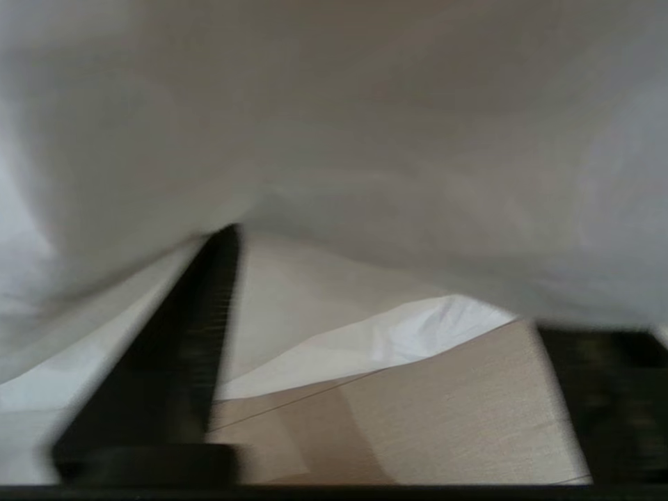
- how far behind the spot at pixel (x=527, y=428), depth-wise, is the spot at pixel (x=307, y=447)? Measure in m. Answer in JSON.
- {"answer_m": 0.107}
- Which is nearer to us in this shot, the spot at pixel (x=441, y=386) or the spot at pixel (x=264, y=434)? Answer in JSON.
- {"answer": "spot at pixel (x=441, y=386)"}
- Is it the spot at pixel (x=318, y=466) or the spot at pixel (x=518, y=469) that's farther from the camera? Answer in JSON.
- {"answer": "spot at pixel (x=318, y=466)"}
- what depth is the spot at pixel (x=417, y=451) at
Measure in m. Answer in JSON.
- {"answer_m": 0.598}
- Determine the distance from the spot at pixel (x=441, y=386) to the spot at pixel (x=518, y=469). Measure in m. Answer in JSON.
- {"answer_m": 0.137}
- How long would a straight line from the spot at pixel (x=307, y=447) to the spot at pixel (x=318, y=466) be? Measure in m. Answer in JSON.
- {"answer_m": 0.031}
